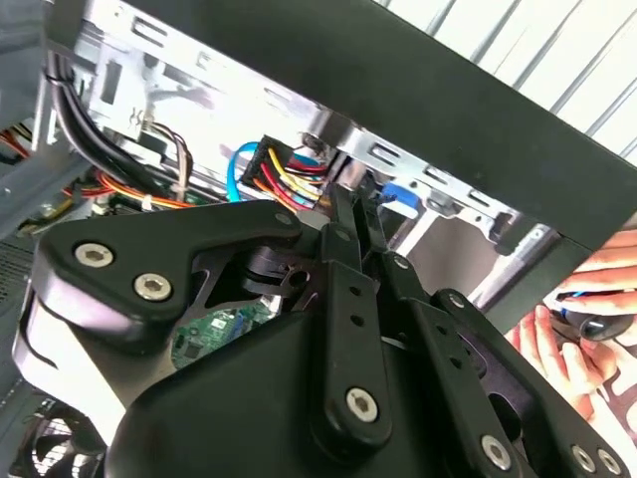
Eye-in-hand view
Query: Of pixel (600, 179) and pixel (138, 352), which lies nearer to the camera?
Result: pixel (138, 352)
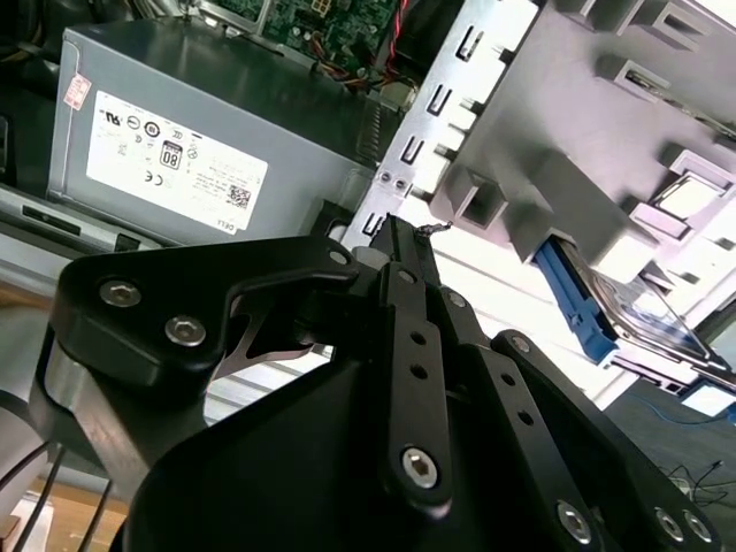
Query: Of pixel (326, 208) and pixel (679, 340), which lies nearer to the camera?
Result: pixel (326, 208)
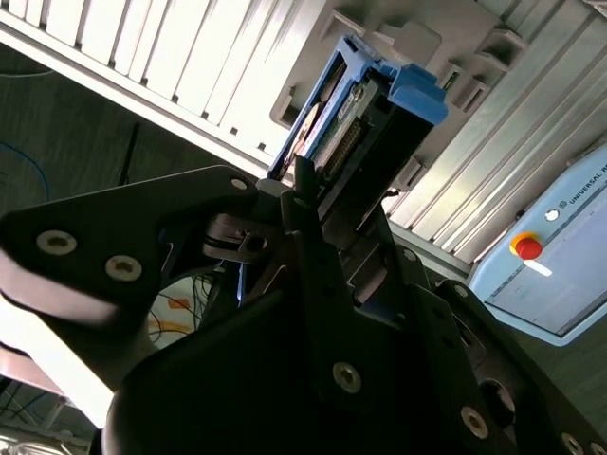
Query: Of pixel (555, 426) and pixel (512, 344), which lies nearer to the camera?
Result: pixel (555, 426)
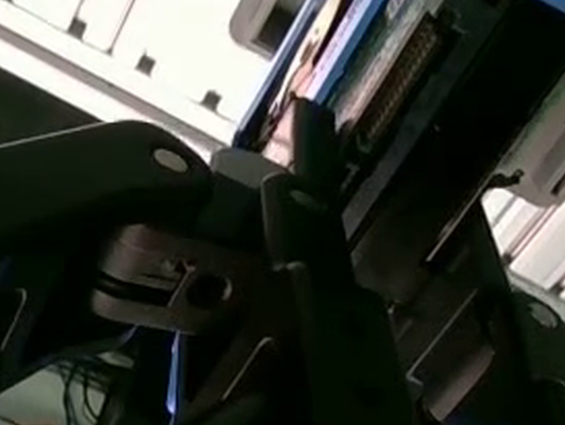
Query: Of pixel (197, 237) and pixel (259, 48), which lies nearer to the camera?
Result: pixel (197, 237)
